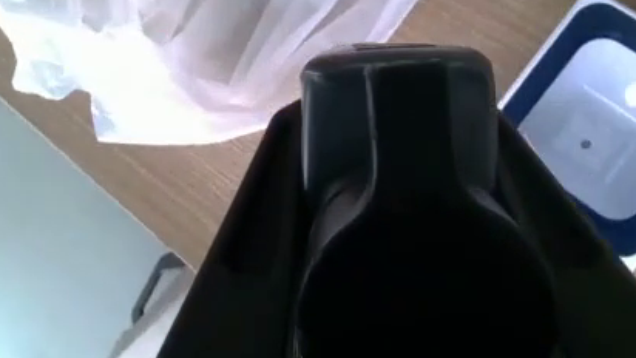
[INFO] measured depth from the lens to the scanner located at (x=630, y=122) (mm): 204
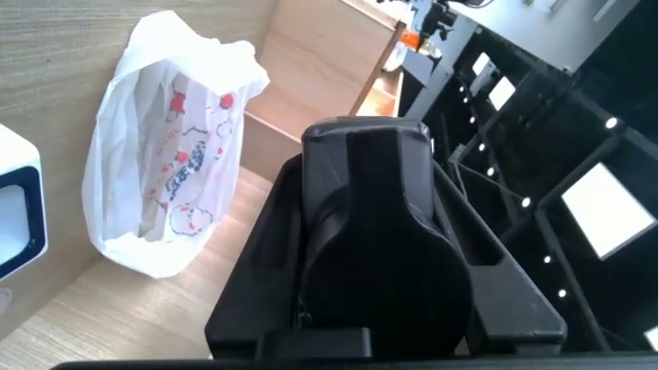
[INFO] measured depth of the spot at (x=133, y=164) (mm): 459
